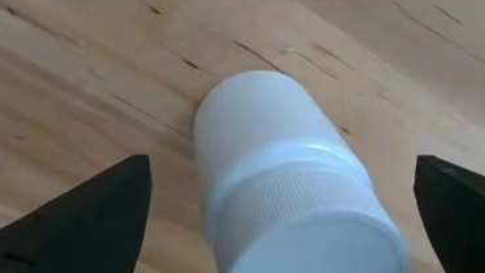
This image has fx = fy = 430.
In which direction and by how much should the end effector translate sideways to align with the upright white pill bottle at [290, 206] (centimetres)?
0.3 cm left
